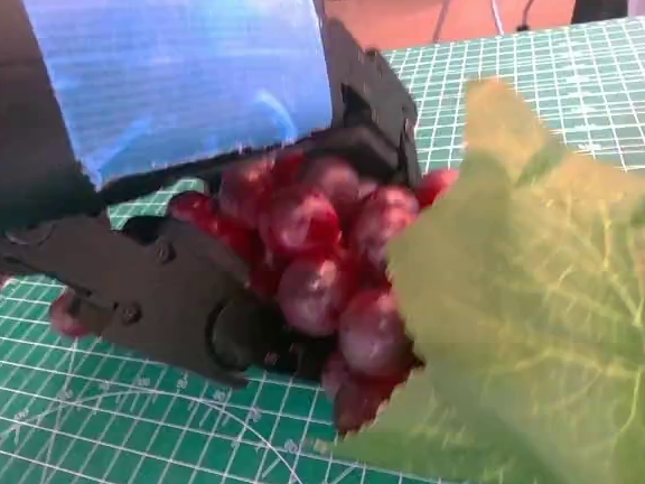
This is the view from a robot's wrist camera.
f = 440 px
- The surface at (560, 49) is how far from the camera, in centimetres? Write numbers in words.
- twenty-six centimetres
- In terms of distance from the camera, by what margin does the surface at (15, 412) exceed the surface at (305, 456), in centimetres? Write numbers in words.
- four centimetres
- Q: distance between the surface at (458, 50) and the surface at (15, 412), in centimetres? Write numbers in words.
- thirty-one centimetres
- how far away is the surface at (458, 50) from the camera in this shot
[centimetres] Write numbers in words.
- twenty-nine centimetres
- Is the camera closer to the surface at (575, 109) than to the surface at (130, 459)?
- no
- How far do you reckon the surface at (130, 459) is from the surface at (560, 49), in centimetres? Write numbers in words.
- thirty centimetres
- How far away does the surface at (622, 146) sit from the point where this was shot, in centimetres? Write numbers in words.
- eighteen centimetres
